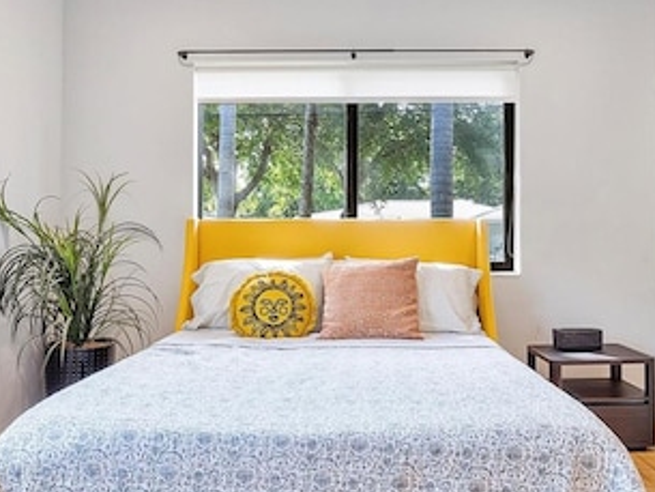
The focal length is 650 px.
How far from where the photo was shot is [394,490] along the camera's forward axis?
5.06 feet

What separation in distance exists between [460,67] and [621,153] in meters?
1.03

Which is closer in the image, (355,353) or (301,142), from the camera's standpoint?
(355,353)

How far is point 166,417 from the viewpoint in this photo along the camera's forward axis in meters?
1.67

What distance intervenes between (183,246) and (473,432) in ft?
8.06

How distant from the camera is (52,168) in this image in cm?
364

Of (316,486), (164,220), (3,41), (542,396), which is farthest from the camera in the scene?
(164,220)

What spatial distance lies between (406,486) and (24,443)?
926mm

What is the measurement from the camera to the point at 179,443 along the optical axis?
5.20 feet

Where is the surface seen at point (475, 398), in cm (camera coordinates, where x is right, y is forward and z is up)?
(42, 182, -43)

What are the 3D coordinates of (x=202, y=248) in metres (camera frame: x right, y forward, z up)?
(-0.68, 3.58, -0.01)

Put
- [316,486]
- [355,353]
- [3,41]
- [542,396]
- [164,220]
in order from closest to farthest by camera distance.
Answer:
[316,486] → [542,396] → [355,353] → [3,41] → [164,220]

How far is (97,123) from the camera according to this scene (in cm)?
375

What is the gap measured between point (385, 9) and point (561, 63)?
3.42 feet

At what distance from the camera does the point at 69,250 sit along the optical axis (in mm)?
3101

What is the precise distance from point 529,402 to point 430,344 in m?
1.00

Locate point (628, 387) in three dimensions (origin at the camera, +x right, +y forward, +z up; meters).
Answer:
(1.54, 3.27, -0.72)

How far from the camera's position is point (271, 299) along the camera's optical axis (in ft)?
9.85

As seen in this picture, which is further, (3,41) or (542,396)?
(3,41)

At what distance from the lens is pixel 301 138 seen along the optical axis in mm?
3804

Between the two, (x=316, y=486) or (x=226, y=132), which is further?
(x=226, y=132)

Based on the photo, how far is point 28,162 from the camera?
11.1 feet

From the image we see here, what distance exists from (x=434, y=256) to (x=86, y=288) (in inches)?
69.4
